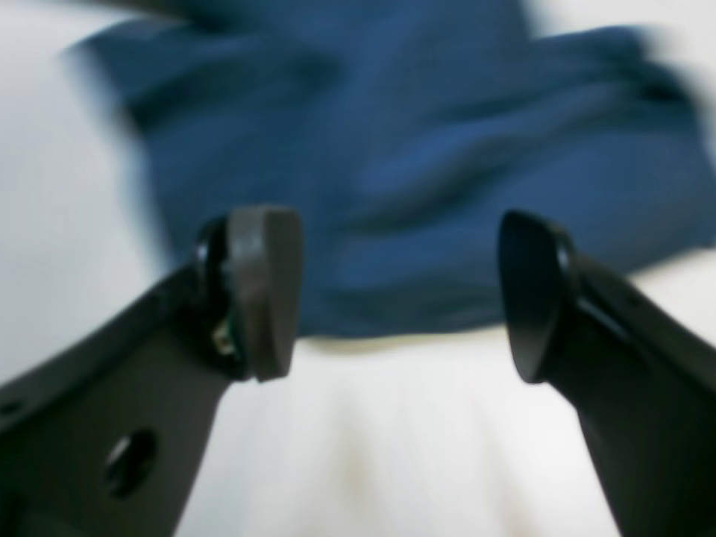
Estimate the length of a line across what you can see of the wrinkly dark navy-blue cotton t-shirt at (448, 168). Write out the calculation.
Physical span ≈ 33.5 cm
Edges: (148, 168), (714, 168)
Span in pixels = 714 - 148 = 566 px
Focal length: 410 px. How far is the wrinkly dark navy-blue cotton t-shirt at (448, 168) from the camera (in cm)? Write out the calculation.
Depth = focal length * physical span / span in pixels = 410 * 33.5 / 566 = 24.3 cm
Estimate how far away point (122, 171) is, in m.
0.197
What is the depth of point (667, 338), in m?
0.065
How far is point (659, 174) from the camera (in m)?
0.256
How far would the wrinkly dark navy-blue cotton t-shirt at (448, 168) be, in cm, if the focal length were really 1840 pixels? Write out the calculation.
Depth = focal length * physical span / span in pixels = 1840 * 33.5 / 566 = 108.9 cm
